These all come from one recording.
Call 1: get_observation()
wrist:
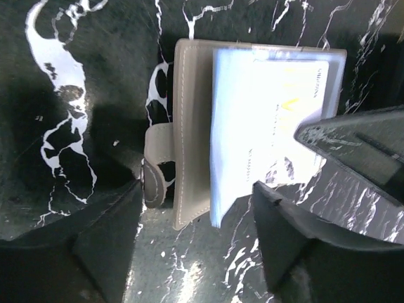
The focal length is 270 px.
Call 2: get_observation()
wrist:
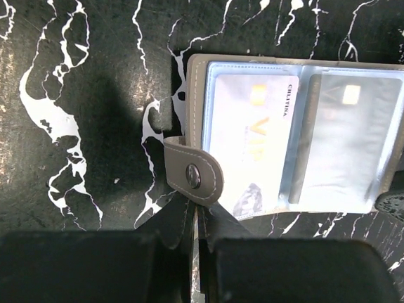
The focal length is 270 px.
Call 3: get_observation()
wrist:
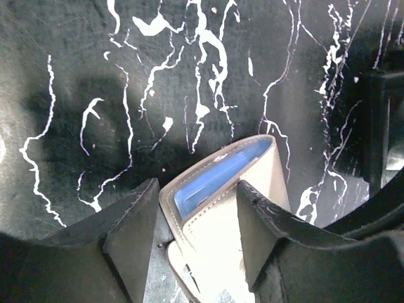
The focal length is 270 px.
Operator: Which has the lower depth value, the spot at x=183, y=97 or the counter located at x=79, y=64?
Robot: The counter located at x=79, y=64.
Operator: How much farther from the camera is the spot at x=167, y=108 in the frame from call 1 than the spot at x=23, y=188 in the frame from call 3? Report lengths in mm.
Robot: 26 millimetres.
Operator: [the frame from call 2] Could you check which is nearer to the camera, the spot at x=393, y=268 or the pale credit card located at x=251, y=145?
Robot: The pale credit card located at x=251, y=145.
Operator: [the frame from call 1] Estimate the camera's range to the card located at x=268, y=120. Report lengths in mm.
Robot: 179 millimetres.
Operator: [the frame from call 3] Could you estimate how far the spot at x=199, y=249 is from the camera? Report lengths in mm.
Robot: 148 millimetres.
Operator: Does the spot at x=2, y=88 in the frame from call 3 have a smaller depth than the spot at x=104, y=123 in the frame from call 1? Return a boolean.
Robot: True
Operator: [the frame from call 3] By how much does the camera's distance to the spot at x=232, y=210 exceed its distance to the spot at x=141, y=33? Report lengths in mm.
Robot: 28 millimetres.
